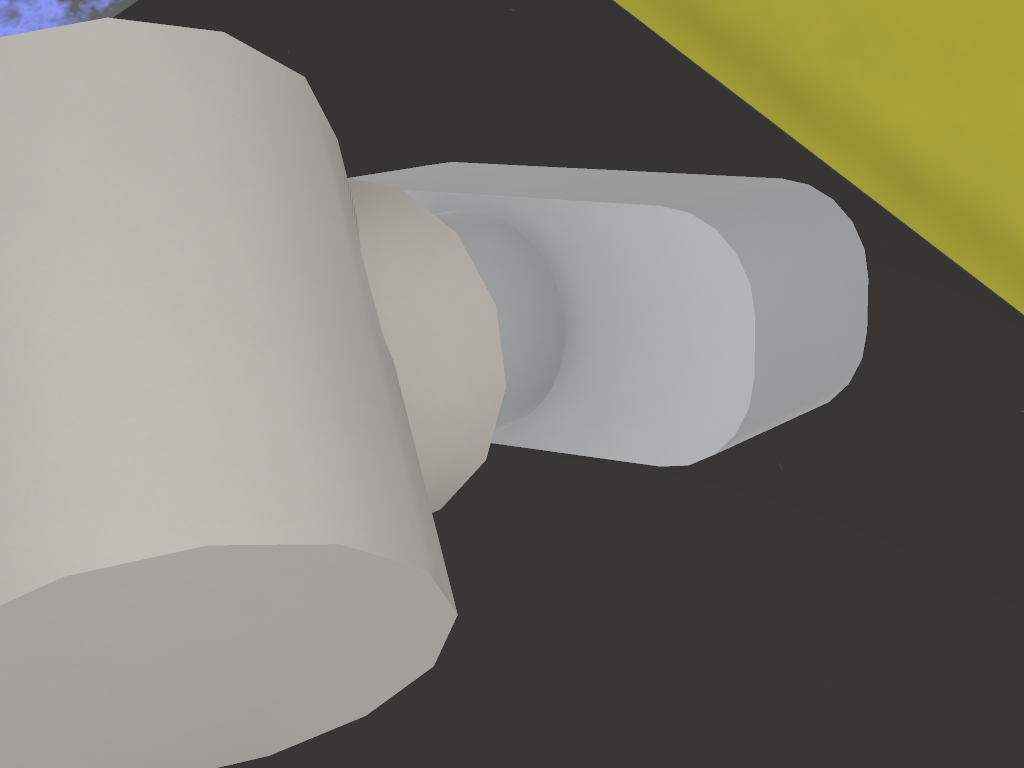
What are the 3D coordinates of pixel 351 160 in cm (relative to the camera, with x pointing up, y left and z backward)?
(12.1, 8.7, -108.1)

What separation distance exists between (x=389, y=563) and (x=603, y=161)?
771 millimetres

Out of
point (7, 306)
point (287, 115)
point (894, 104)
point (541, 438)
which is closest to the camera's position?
point (7, 306)

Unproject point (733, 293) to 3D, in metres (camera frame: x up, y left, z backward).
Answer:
(0.020, -0.048, -0.434)

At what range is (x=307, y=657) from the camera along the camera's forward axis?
1.168 ft

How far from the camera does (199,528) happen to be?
31.0 cm

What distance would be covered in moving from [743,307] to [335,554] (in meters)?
0.143

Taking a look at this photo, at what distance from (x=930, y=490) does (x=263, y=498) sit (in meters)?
0.714

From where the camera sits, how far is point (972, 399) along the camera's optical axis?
1.014 m

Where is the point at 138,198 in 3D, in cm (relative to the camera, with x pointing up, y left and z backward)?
(3.2, 6.4, -34.1)

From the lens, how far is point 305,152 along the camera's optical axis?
1.226 feet

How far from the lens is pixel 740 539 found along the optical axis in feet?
3.190

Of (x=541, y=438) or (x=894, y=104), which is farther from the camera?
(x=894, y=104)

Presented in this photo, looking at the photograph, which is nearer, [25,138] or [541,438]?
[25,138]

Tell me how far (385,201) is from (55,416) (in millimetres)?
111

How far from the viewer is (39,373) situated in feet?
1.062

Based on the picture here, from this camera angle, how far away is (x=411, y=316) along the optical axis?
388mm

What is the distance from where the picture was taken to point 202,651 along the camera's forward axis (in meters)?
0.343

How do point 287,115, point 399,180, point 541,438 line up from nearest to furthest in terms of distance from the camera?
point 287,115 < point 541,438 < point 399,180

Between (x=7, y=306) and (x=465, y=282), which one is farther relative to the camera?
(x=465, y=282)

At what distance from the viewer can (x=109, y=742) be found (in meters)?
0.368

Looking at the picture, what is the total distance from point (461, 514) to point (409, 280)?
0.589m
